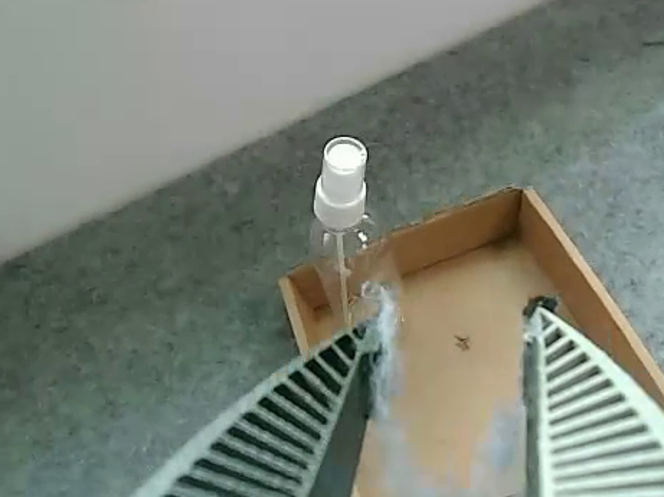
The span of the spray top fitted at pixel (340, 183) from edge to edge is 2 cm.
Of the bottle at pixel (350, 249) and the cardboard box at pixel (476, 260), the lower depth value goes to the bottle.
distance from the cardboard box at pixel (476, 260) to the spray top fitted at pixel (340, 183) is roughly 15 cm
